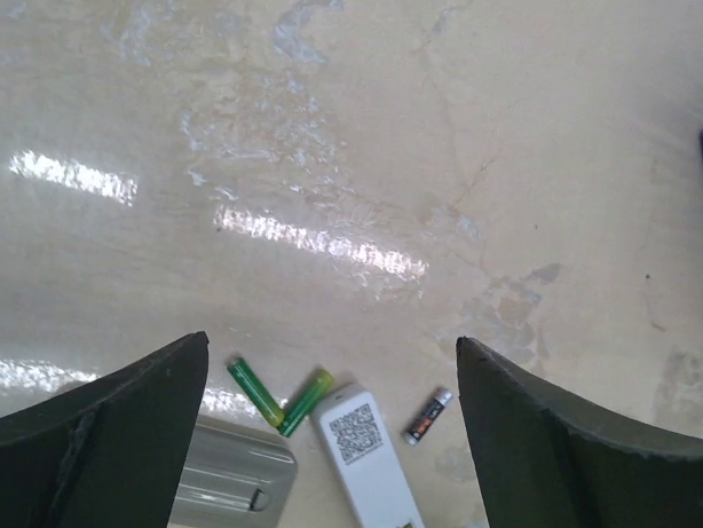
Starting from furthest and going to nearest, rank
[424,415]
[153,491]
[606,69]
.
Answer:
[606,69] → [424,415] → [153,491]

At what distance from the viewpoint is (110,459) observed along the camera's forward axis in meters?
0.087

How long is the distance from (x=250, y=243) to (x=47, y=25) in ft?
0.463

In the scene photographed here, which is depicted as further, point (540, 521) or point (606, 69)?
point (606, 69)

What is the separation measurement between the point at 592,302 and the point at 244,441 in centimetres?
27.6

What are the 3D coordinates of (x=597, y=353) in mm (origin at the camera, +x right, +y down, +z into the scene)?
(195, 71, 348)

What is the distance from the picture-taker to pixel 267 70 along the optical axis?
25.3cm

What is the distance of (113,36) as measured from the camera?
226 millimetres

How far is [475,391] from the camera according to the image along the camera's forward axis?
0.403 feet

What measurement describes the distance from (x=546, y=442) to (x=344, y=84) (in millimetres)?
240

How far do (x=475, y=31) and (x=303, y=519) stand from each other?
33.4 centimetres

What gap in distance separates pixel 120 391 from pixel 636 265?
390 mm

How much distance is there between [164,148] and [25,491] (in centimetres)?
20.1

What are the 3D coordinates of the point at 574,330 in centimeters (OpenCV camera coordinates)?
(17.1, 5.1, 33.9)

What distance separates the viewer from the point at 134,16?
0.751 feet

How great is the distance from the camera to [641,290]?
1.196 ft

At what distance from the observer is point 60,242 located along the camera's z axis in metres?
0.219

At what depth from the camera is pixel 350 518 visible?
277mm

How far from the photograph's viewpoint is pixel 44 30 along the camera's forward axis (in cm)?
21.5

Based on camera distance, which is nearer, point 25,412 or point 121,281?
point 25,412

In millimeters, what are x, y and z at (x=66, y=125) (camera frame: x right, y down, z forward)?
(-140, -68, 219)

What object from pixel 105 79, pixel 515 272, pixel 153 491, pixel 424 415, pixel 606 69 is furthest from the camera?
pixel 606 69

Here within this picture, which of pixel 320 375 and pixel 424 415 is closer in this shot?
pixel 320 375
